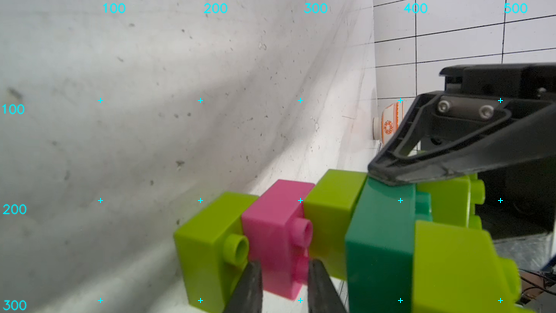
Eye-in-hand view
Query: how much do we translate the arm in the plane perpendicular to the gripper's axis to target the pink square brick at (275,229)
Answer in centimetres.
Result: 0.2 cm right, 1.8 cm up
